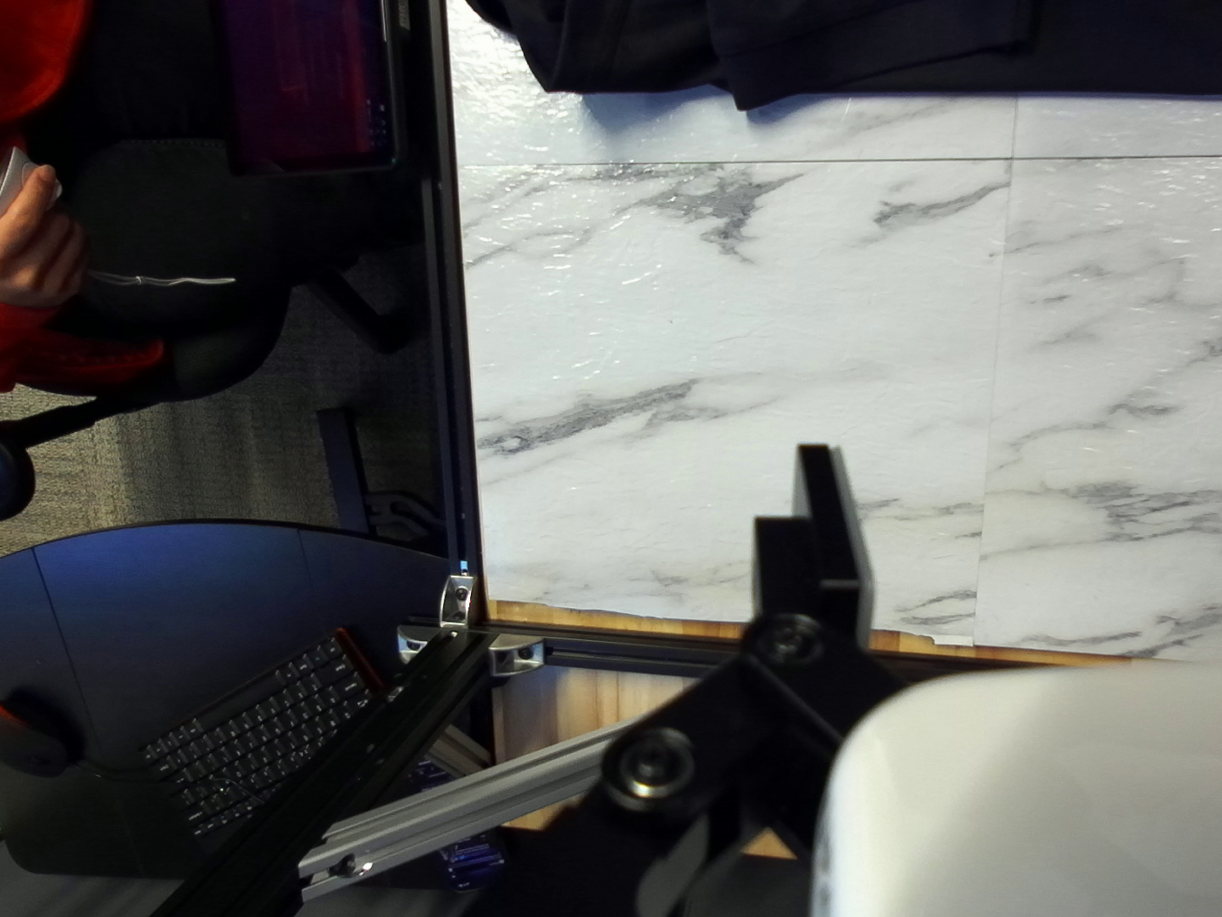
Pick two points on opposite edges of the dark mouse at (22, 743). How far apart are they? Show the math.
Real size ≈ 6.7 cm
Opposite edges: (11, 767), (39, 710)
Size in the image = sqrt((39 - 11)^2 + (767 - 710)^2) = 64 px
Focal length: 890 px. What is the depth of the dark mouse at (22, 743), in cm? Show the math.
Distance = focal length * real size / size in the image = 890 * 6.7 / 64 = 93.2 cm
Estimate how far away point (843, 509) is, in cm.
12.6
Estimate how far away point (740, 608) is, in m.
0.552
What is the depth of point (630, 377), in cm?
52.6
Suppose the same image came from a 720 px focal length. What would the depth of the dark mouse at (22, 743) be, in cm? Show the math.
Distance = focal length * real size / size in the image = 720 * 6.7 / 64 = 75.4 cm
